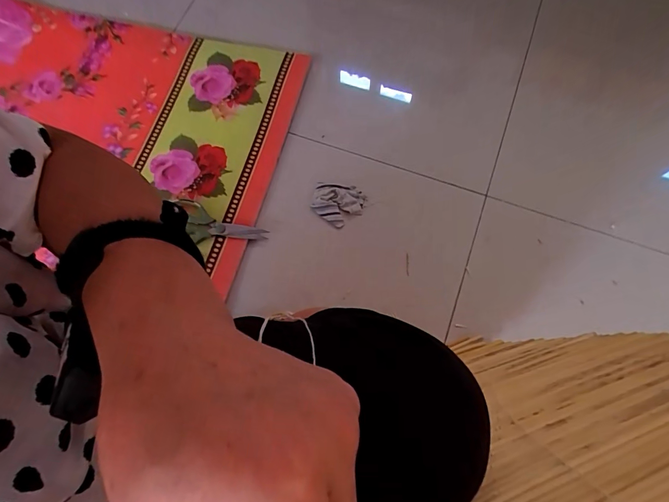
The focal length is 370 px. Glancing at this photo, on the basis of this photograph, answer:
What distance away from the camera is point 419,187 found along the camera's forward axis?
76.6cm

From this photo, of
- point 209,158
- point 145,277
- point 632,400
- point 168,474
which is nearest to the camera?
point 168,474

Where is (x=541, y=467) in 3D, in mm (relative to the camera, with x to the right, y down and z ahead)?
(143, 149, 254)

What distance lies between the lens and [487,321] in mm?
675

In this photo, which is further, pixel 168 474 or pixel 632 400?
pixel 632 400

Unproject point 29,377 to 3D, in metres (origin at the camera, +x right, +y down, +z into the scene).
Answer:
(-0.183, 0.076, 0.221)

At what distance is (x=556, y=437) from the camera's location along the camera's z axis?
292mm

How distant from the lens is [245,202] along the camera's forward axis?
2.564ft

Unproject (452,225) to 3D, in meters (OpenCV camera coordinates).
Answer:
(0.232, -0.050, 0.726)

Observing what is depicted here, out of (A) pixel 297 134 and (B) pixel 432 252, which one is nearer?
(B) pixel 432 252

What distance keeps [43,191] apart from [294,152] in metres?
0.652

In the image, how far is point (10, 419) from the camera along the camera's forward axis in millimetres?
210

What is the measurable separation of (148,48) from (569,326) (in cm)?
108.3

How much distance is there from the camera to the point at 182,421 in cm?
10.3

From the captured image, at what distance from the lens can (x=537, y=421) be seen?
32.4 centimetres

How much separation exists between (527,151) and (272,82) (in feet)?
4.203

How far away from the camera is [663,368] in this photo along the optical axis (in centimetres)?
36.4

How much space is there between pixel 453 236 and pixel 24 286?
0.645 m

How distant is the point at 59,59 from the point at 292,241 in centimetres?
71.4

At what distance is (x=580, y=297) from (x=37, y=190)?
78.1cm

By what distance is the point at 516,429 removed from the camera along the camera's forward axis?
1.042 ft

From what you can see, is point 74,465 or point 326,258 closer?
point 74,465

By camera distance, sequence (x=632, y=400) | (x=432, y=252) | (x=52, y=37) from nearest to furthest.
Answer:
(x=632, y=400)
(x=432, y=252)
(x=52, y=37)
